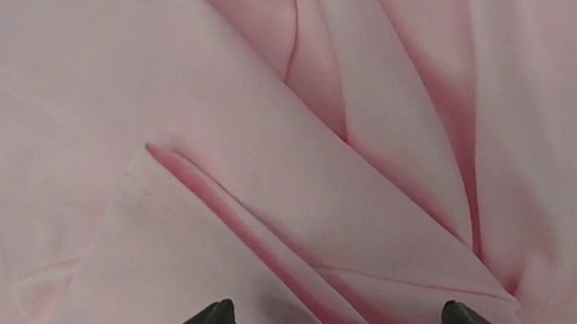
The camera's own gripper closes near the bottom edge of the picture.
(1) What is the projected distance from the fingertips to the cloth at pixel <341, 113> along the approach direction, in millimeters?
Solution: approx. 71 millimeters
